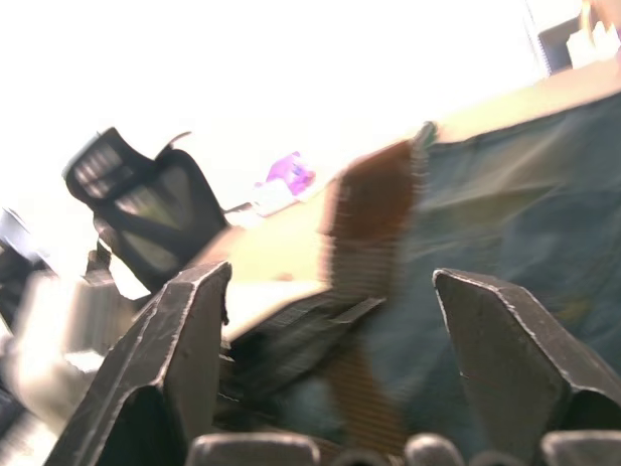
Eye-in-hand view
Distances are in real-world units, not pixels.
**Question:** how far away is the spot at pixel [392, 16] from the spot at pixel [440, 94]
**Answer:** 18.4 cm

**Question:** Is the spot at pixel [481, 131] at a shallower depth than the spot at pixel [392, 16]? Return a boolean.
**Answer:** true

**Question:** Who is nearer to the camera, the spot at pixel [440, 94] or the spot at pixel [537, 136]?
**Answer:** the spot at pixel [537, 136]

**Question:** The spot at pixel [447, 82] vs the spot at pixel [505, 7]: is the first one nearer the camera? Return a boolean.
**Answer:** false

**Question:** What's the 3D distance the spot at pixel [447, 82] to the spot at pixel [152, 364]?
**Answer:** 86.1 cm

**Question:** So how far away from us is the spot at pixel [152, 364] in this picture?
**Answer:** 6.0 cm

**Question:** Not the pixel distance, the real one: how far is the spot at pixel [505, 7] from the spot at pixel [481, 131]?
**Answer:** 31.8 cm

